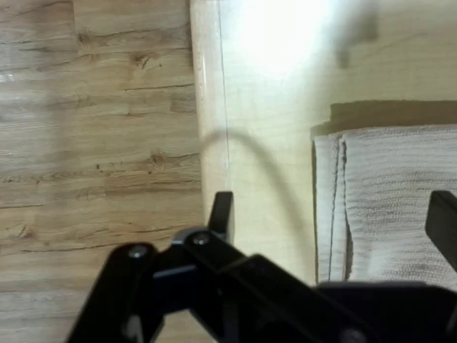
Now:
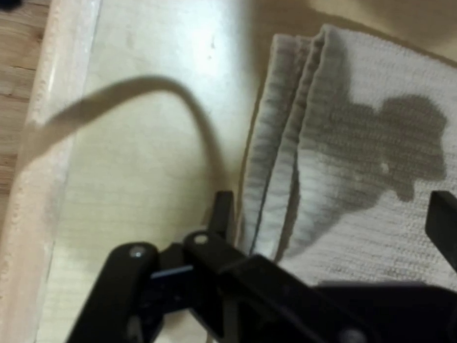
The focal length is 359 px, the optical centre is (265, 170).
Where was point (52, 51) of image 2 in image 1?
[207, 176]
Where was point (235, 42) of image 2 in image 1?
[306, 139]
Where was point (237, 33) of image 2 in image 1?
[306, 132]
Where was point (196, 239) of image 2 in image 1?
on the gripper
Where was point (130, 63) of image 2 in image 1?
[248, 171]
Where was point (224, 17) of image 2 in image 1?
[296, 125]
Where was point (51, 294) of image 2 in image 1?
hidden
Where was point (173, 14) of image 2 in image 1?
[265, 133]
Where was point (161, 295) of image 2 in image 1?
on the gripper
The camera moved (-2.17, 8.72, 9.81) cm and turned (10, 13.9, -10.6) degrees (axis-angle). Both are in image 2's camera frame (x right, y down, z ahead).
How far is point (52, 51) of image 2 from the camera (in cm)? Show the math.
In image 1: (207, 176)
Lens distortion: small
Without the rotation = (207, 176) rotated by (-10, -13.9, 10.6) degrees = (104, 222)
Disparity in y = 222 − 51 = 171 px
Pixels from centre = 222 − 170 = 52 px
Depth = (focal length × move down − pixels from centre × move ahead) / disparity = (359 × 8.72 − 52 × 9.81) / 171 = (3130.48 − 510.12) / 171 = 2620.36 / 171 = 15.3 cm
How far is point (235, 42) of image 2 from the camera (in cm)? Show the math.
In image 1: (306, 139)
Lens distortion: small
Without the rotation = (306, 139) rotated by (-10, -13.9, 10.6) degrees = (218, 202)
Disparity in y = 202 − 42 = 160 px
Pixels from centre = 202 − 170 = 32 px
Depth = (focal length × move down − pixels from centre × move ahead) / disparity = (359 × 8.72 − 32 × 9.81) / 160 = (3130.48 − 313.92) / 160 = 2816.56 / 160 = 17.6 cm
